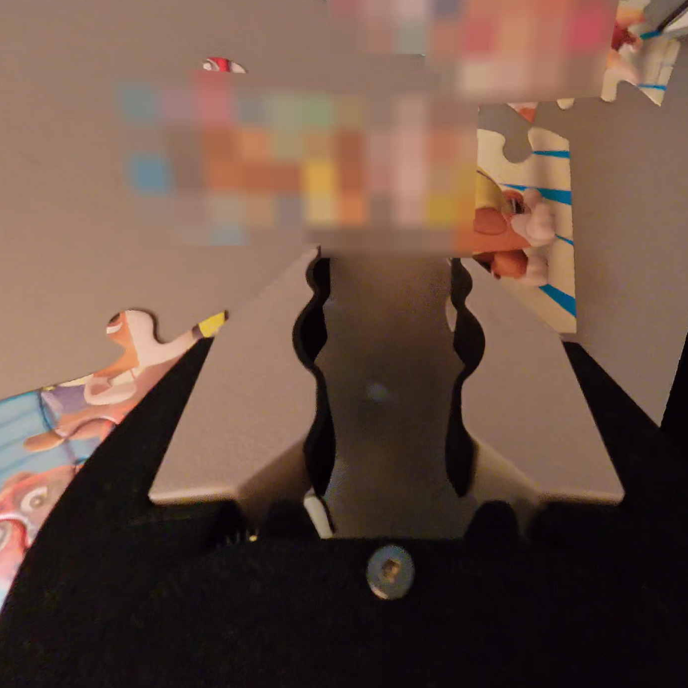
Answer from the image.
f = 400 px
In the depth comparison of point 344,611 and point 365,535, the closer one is point 344,611.
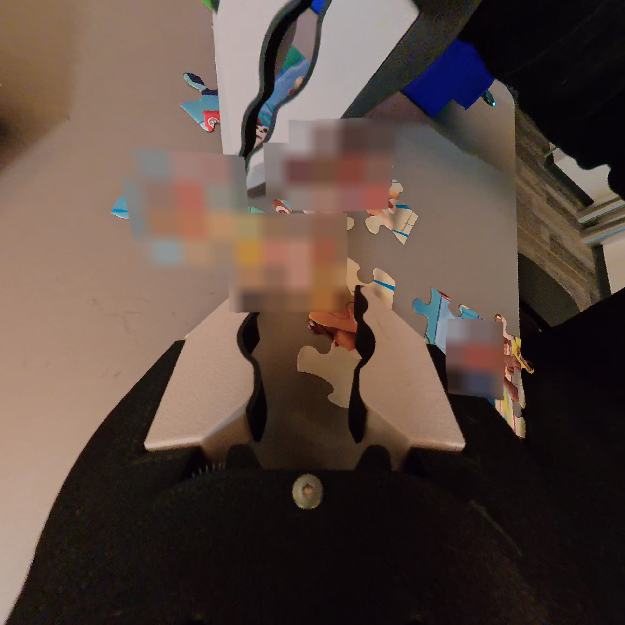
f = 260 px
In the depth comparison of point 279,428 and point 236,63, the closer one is point 236,63.
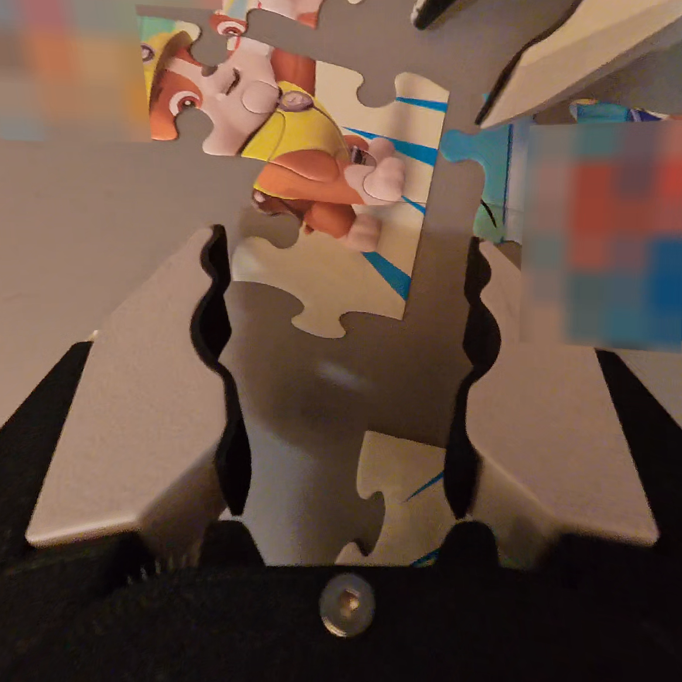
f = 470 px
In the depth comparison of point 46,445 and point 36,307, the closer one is point 46,445.
